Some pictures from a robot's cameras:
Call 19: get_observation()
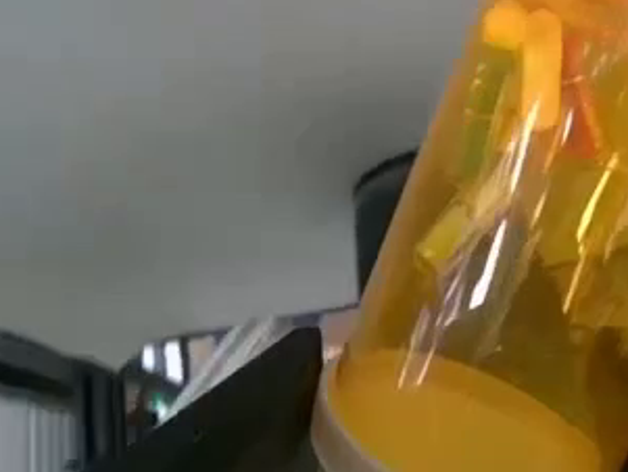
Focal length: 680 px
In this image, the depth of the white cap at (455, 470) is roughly 73mm.
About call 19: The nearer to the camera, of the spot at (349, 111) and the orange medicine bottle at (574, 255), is the orange medicine bottle at (574, 255).
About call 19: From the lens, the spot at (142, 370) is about 523mm away.
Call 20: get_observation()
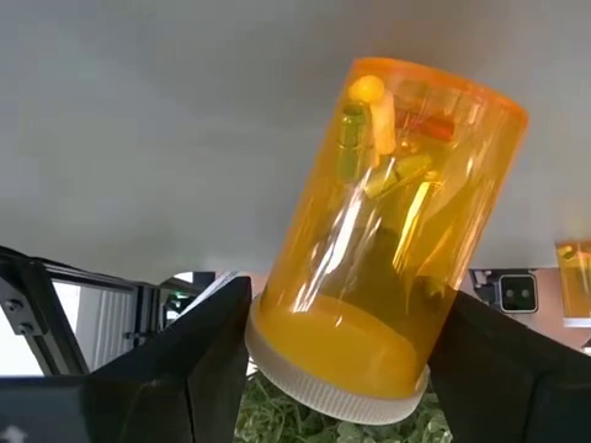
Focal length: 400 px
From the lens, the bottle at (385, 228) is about 76mm away.
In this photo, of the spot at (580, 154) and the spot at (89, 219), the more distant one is the spot at (89, 219).
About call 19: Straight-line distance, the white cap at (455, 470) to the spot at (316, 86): 155mm.
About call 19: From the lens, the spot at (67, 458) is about 478mm away.
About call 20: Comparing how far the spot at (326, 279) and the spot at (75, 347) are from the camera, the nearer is the spot at (326, 279).
